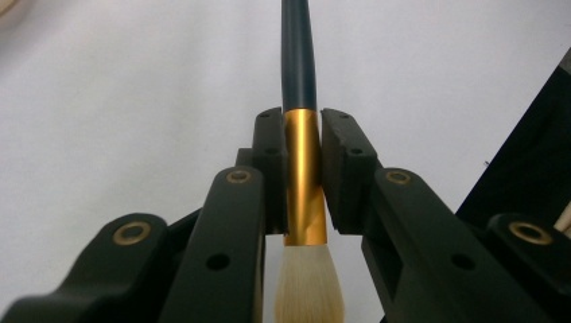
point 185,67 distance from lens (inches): 7.4
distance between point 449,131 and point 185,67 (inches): 7.1
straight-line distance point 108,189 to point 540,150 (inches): 14.1
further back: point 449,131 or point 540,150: point 540,150
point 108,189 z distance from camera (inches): 6.7
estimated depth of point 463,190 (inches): 7.6
